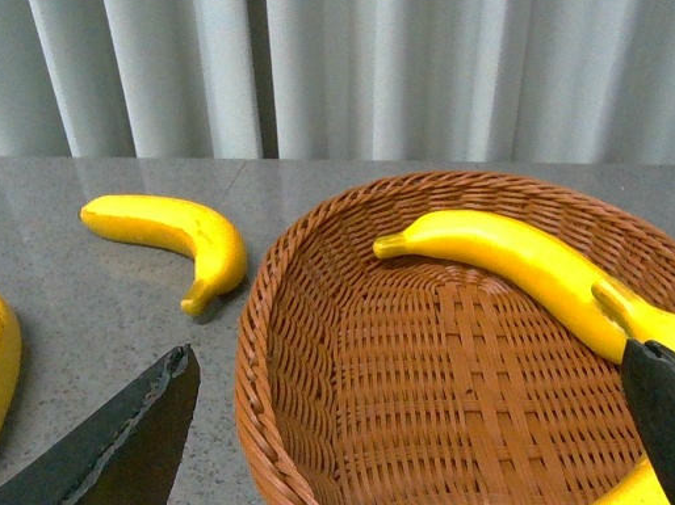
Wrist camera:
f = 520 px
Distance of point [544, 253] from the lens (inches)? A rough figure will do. Close to 13 inches.
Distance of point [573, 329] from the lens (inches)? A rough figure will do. Close to 13 inches.
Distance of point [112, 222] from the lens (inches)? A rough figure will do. Close to 17 inches.
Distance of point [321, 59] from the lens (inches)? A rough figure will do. Close to 23 inches.
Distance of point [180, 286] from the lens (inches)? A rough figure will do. Close to 16 inches.
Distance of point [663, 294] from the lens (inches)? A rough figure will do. Close to 12 inches.
